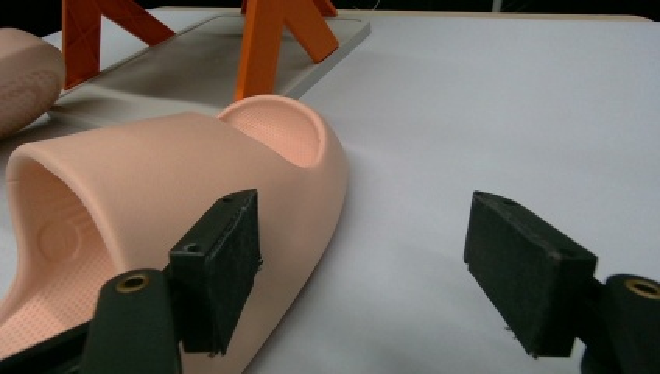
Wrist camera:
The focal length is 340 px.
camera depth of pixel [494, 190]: 0.181 meters
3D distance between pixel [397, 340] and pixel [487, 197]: 0.072 meters
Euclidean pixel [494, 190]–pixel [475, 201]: 0.099 meters
